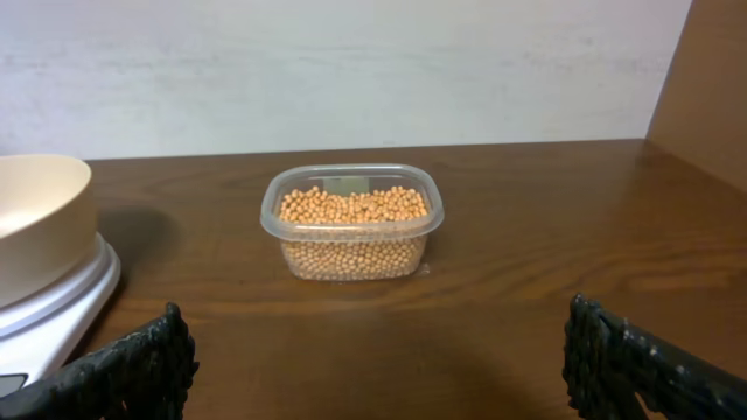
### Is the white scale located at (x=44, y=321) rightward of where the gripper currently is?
No.

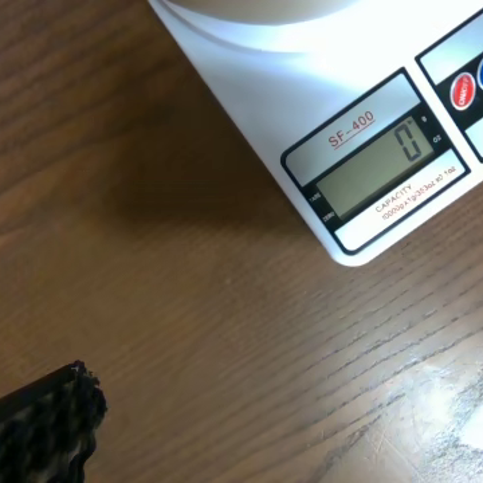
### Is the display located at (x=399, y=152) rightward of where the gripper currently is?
Yes.

